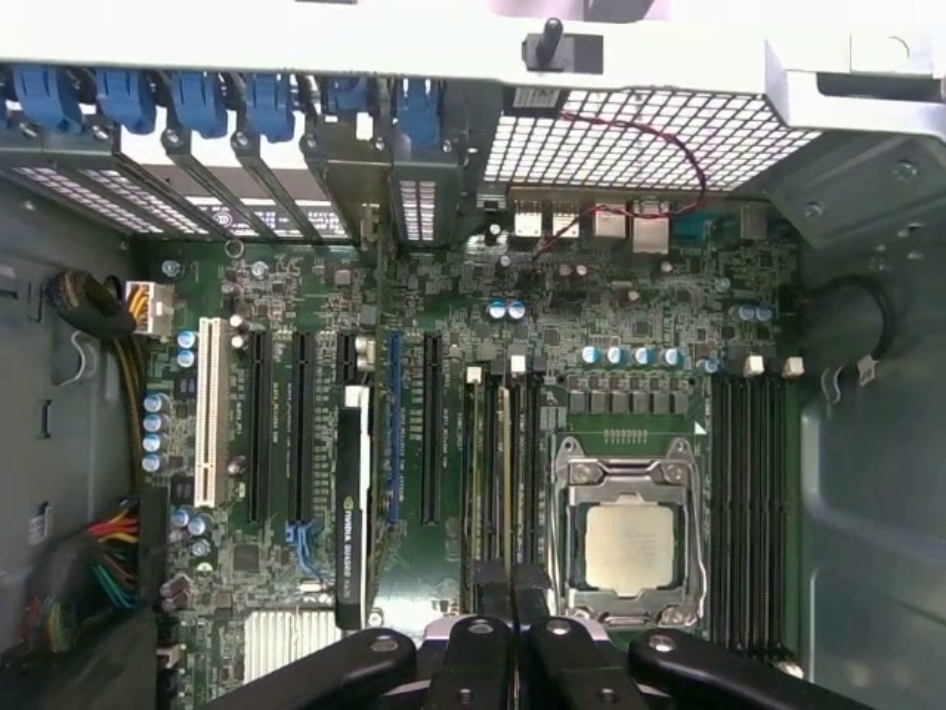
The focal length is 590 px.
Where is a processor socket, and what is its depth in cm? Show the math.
Pixel: (628, 546)
Edge pixels: (627, 457), (627, 627)
Apparent size = 627 - 457 = 170 px
True size ≈ 8.2 cm
Distance = focal length * true size / apparent size = 590 * 8.2 / 170 = 28.5 cm
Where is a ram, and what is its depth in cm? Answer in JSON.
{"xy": [503, 474], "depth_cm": 28.3}
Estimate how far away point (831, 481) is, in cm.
28.0
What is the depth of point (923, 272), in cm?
22.3
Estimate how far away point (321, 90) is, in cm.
16.8
